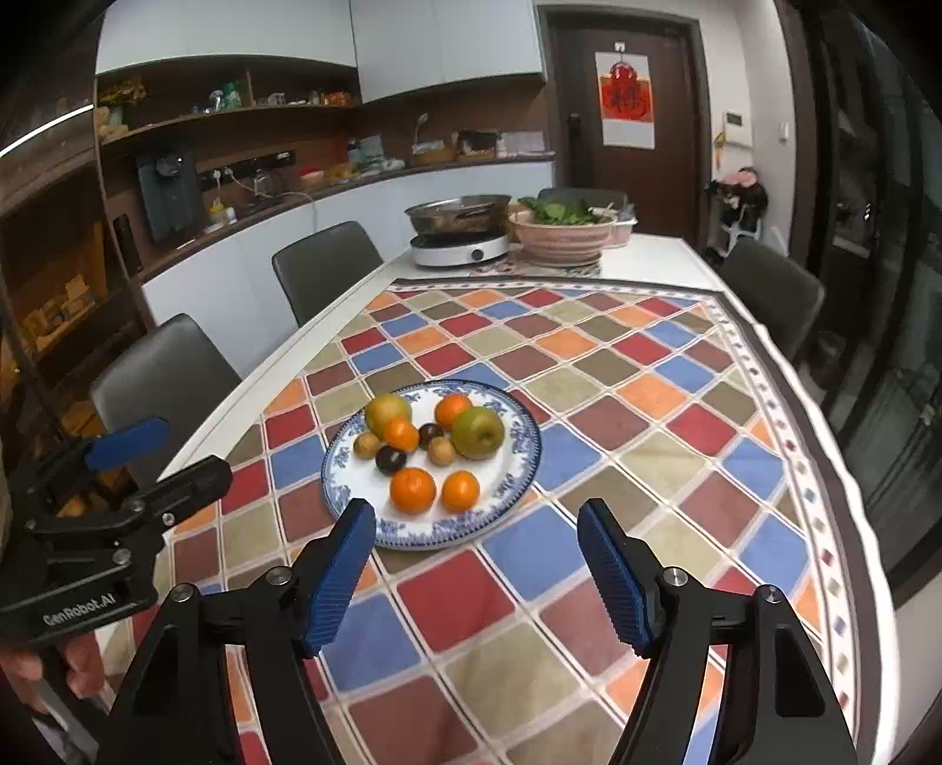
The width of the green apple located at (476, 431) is 4.9 centimetres.
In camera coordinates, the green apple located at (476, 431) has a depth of 32.2 centimetres.
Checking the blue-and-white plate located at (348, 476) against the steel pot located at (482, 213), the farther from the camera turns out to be the steel pot.
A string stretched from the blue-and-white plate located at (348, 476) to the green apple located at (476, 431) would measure 13.5 centimetres.
